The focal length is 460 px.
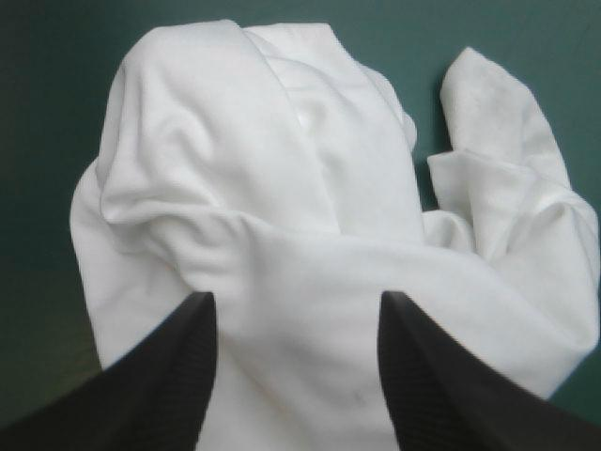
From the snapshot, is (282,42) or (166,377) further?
(282,42)

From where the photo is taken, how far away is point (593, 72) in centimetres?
24.6

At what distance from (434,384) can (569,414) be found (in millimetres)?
20

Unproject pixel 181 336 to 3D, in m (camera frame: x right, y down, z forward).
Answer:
(-0.023, 0.026, 0.092)

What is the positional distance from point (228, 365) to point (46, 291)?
9.5cm

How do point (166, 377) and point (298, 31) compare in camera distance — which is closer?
point (166, 377)

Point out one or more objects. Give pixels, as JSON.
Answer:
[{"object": "T-shirt", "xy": [282, 207]}]

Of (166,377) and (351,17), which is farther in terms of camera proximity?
(351,17)

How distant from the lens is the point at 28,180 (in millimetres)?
228

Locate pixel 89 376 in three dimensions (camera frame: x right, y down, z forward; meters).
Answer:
(-0.099, 0.084, 0.225)

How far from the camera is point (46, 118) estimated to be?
23.1cm

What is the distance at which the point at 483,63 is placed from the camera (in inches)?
9.40

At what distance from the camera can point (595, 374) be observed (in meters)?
0.239

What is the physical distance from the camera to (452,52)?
0.799ft

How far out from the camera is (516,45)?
245mm

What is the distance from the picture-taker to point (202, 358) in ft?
0.339

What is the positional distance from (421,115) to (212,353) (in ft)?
0.570

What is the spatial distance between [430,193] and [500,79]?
0.222 feet
